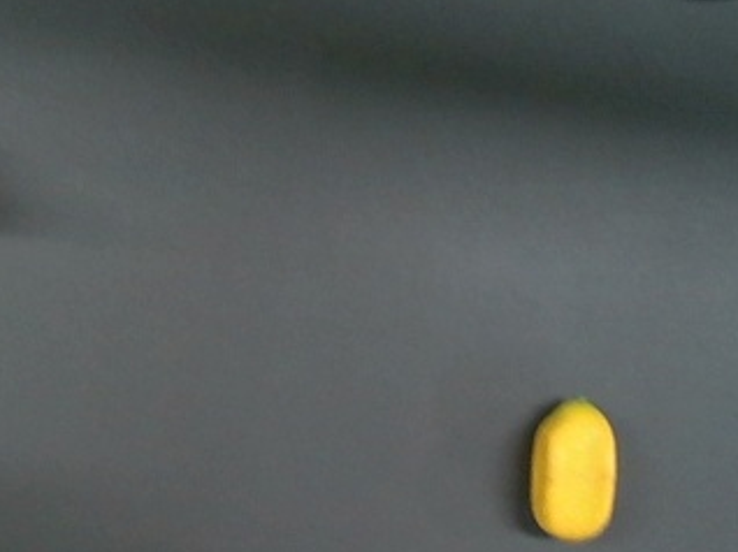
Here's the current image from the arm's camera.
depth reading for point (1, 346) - 553 millimetres
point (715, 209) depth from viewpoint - 593 millimetres
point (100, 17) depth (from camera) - 560 millimetres
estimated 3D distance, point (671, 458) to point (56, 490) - 401 millimetres
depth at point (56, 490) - 555 millimetres
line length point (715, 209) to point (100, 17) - 403 millimetres
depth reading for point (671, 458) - 590 millimetres
